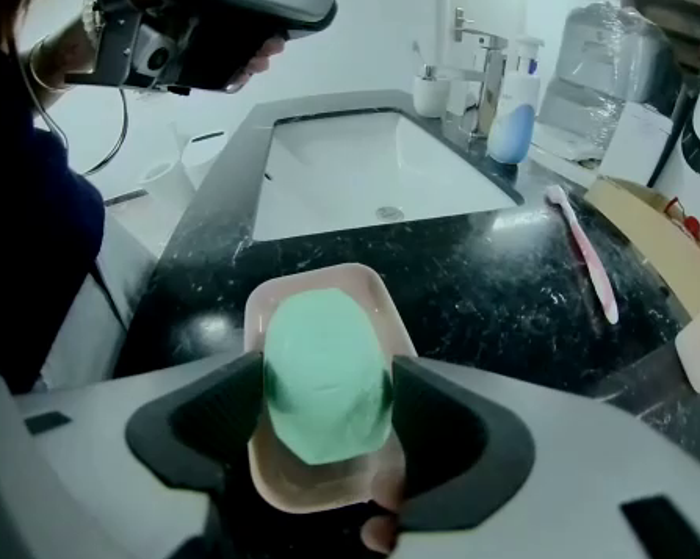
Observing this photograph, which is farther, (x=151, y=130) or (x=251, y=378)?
(x=151, y=130)

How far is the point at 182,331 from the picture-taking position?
0.142 m

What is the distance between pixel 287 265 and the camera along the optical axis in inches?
7.00

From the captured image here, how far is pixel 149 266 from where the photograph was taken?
177 millimetres

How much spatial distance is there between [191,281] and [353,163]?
447 mm

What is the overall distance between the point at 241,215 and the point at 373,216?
29.4 cm

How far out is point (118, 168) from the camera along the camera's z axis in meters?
1.481

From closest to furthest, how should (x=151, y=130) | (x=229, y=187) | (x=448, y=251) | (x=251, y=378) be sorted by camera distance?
(x=251, y=378) → (x=448, y=251) → (x=229, y=187) → (x=151, y=130)

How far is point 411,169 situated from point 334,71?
1.954m

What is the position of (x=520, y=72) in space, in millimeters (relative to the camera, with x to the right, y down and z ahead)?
(221, -242, 192)

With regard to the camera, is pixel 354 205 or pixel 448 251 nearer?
pixel 448 251

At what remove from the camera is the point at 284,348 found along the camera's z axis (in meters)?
0.099

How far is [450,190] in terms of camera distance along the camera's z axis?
1.135ft

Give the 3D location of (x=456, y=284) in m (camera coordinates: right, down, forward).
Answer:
(0.076, 0.005, 0.164)

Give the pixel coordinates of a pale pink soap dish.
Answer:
(296, 288)

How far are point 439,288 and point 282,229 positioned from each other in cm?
17.9

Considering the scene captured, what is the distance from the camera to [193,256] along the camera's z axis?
0.186m

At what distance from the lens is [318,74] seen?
158.4cm
